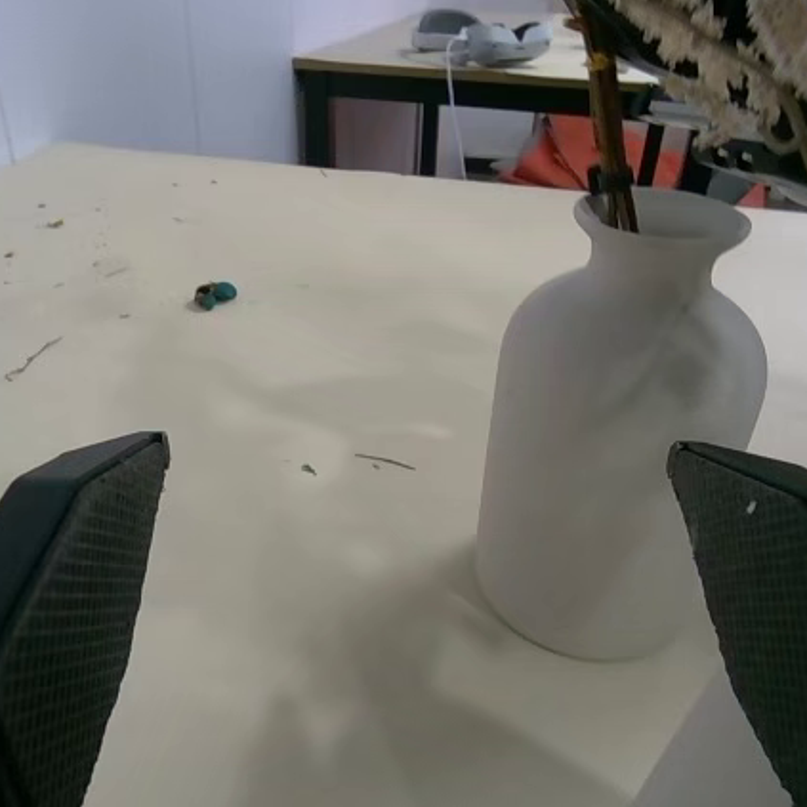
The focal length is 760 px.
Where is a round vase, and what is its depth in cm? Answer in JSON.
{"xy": [619, 447], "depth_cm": 21.4}
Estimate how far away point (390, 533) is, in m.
0.303
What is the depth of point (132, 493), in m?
0.089
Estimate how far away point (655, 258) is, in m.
0.201
